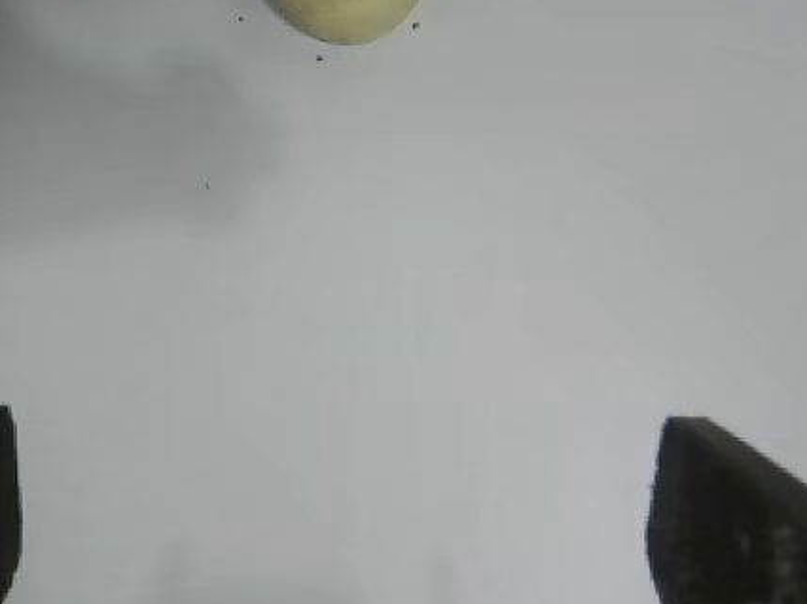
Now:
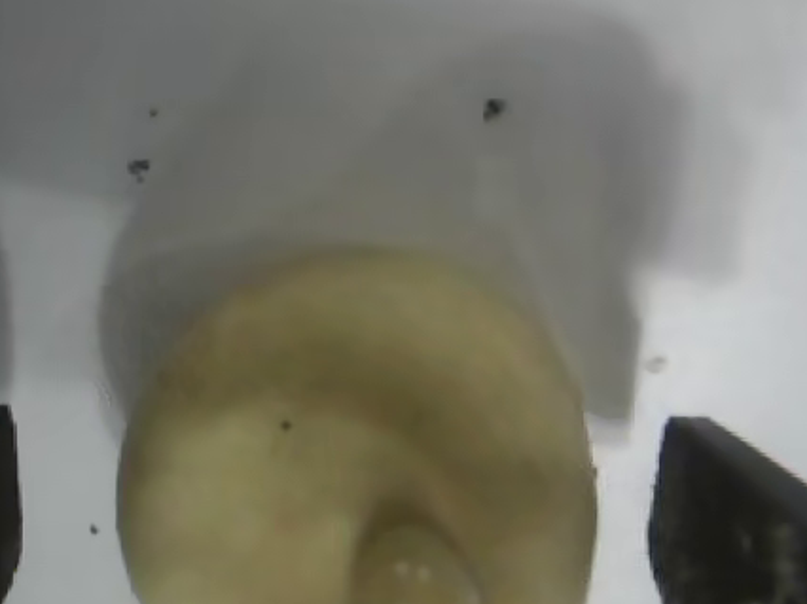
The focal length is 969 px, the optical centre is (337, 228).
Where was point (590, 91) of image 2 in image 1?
out of view
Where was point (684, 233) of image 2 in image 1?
out of view
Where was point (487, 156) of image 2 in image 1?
out of view
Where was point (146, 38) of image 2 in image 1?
out of view
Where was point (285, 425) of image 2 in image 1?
out of view
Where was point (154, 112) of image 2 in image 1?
out of view
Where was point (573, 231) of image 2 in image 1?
out of view
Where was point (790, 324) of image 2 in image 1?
out of view
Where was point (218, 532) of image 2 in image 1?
out of view
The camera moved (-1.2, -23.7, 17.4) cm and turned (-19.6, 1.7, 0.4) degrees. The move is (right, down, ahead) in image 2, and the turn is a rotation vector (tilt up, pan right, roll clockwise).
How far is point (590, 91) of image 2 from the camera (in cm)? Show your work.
Match in image 1: out of view, so can't triangulate
Estimated depth: about 11.8 cm
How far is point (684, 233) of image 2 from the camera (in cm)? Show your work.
Match in image 1: out of view, so can't triangulate
Estimated depth: about 12.3 cm
